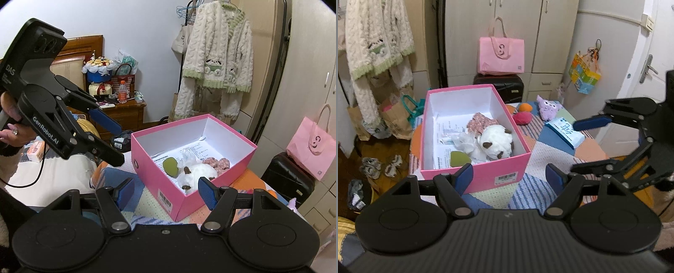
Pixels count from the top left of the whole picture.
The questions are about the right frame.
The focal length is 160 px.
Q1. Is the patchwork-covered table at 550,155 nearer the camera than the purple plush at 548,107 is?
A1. Yep.

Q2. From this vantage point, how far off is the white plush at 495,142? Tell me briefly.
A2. It's about 33.7 centimetres away.

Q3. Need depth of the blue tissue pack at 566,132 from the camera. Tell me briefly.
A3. It's 48.2 centimetres away.

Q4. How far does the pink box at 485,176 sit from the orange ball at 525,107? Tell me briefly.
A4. The distance is about 31.8 centimetres.

